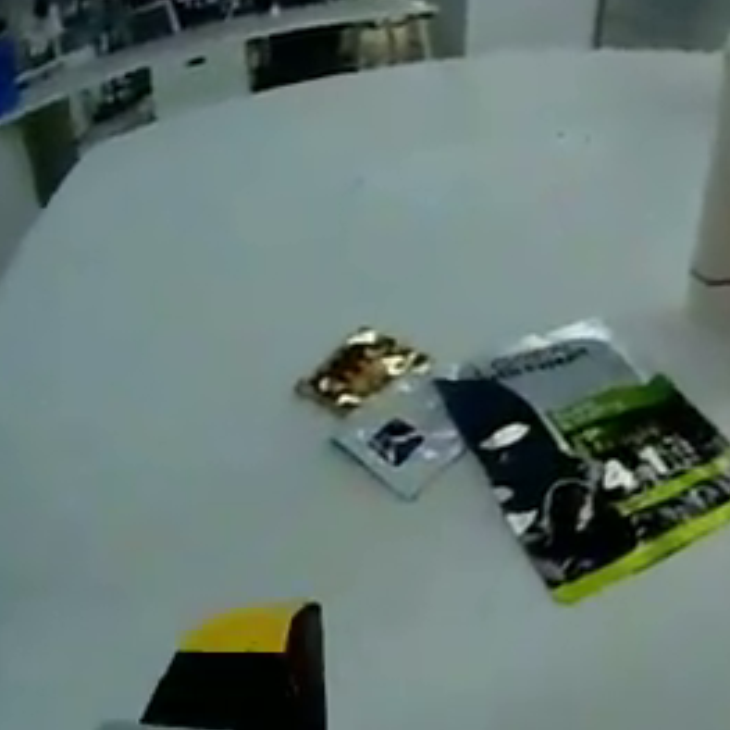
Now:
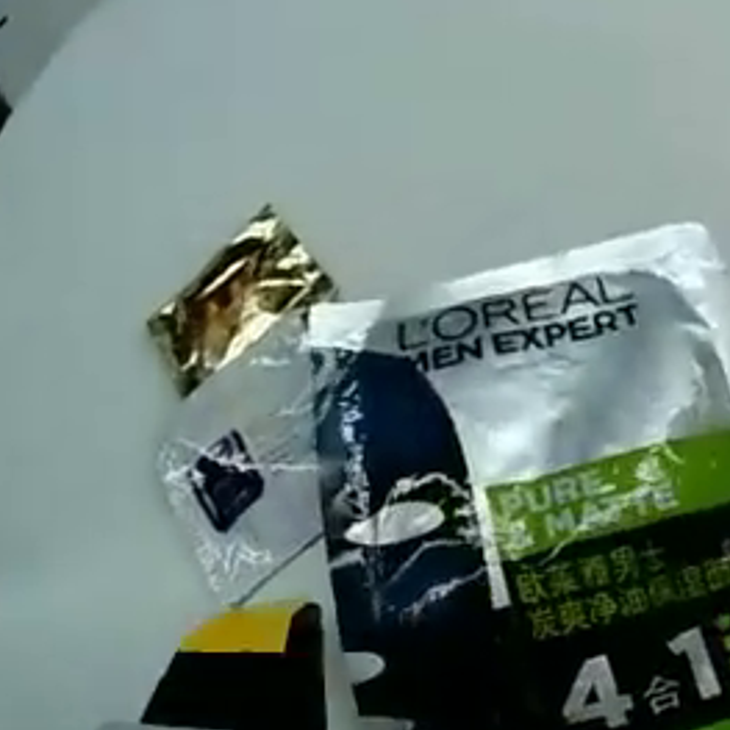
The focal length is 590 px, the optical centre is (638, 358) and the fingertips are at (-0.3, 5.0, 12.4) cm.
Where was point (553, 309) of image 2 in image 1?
[548, 354]
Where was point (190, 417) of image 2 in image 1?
[358, 422]
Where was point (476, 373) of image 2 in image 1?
[523, 379]
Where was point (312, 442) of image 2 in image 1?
[448, 417]
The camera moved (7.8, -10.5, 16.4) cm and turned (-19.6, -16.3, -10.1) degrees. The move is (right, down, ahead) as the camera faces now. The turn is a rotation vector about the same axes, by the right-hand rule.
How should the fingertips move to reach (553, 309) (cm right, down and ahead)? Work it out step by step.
Same point in image 1: (548, 354)
Lens distortion: small
Corrected for the turn = (548, 354) rotated by (19.6, 16.3, 10.1) degrees = (739, 142)
Disparity in x = 739 - 553 = 186 px
Pixels from centre = 739 - 638 = 101 px
Depth = (focal length * move right - pixels from centre * move ahead) / disparity = (590 * 7.8 - 101 * 16.4) / 186 = (4602 - 1656.4) / 186 = 2945.6 / 186 = 15.8 cm
Right of the camera = (x - centre x) * depth / focal length = (553 - 638) * 15.8 / 590 = -2.3 cm
Down from the camera = (y - centre y) * depth / focal length = (309 - 358) * 15.8 / 590 = -1.3 cm
From the fingertips = (right, down, depth) - fingertips = (-2.3, -1.3, 15.8) - (-0.3, 5.0, 12.4) = (-2.0, -6.3, 3.4) cm
Between the fingers? no
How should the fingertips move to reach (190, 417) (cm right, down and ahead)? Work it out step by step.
Same point in image 1: (358, 422)
Lens distortion: too large to triangulate
Estimated depth ~ 13.9 cm
Right of the camera ~ -13.5 cm
Down from the camera ~ 1.8 cm
From the fingertips = (right, down, depth) - fingertips = (-13.5, 1.8, 13.9) - (-0.3, 5.0, 12.4) = (-13.2, -3.2, 1.5) cm
Between the fingers? no
